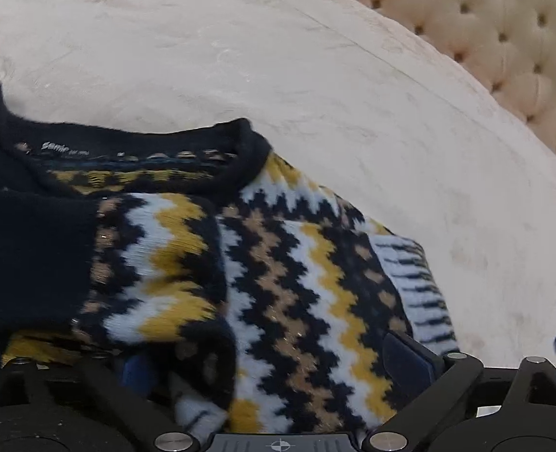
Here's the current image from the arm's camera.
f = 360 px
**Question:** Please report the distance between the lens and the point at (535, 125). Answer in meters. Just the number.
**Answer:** 0.86

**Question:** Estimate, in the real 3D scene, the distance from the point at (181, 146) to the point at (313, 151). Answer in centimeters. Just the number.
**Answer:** 12

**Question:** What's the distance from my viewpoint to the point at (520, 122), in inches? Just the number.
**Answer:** 32

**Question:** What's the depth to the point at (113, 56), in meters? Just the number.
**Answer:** 0.26

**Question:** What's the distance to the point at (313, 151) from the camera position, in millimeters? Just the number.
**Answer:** 289

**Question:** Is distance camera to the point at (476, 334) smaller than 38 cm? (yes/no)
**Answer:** Yes.

